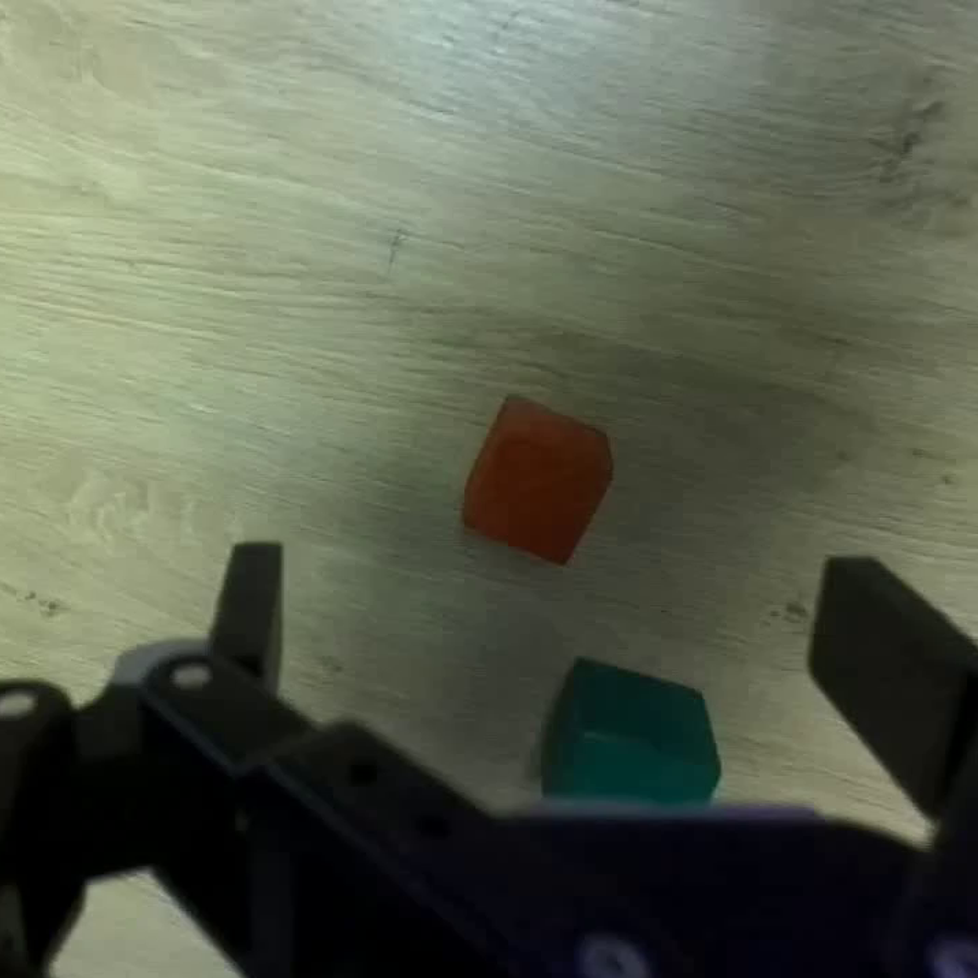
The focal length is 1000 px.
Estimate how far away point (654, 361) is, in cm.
34.7
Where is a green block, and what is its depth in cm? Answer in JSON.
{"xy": [627, 749], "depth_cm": 35.7}
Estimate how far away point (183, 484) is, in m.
0.398
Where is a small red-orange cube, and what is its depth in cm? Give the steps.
Pixel: (542, 469)
Endpoints: (512, 545), (566, 415)
Span in pixels = √((566 − 512)² + (545 − 415)²) = 141 px
True span ≈ 4.9 cm
Distance = focal length × true span ÷ span in pixels = 1000 × 4.9 ÷ 141 = 34.8 cm
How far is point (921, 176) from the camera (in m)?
0.311
